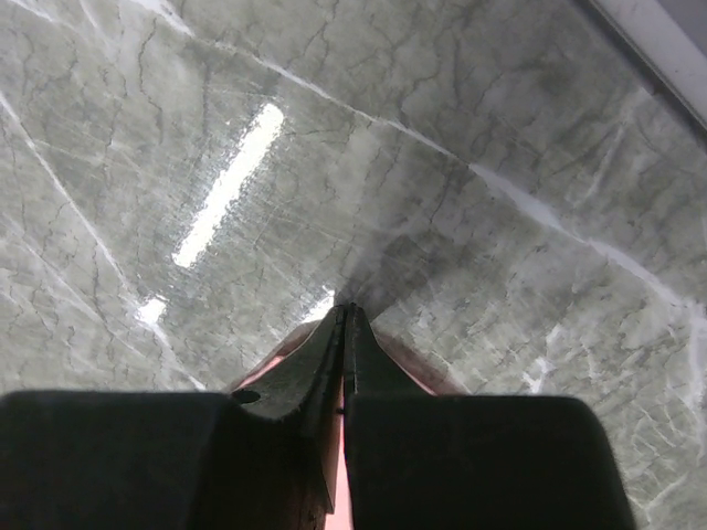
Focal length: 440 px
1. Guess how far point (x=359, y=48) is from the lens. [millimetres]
approximately 104 millimetres
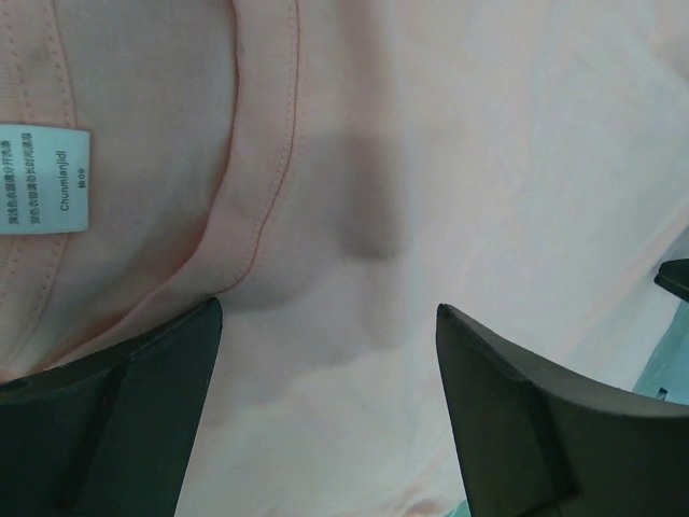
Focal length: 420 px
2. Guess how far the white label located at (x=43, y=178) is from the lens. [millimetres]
approximately 107 millimetres
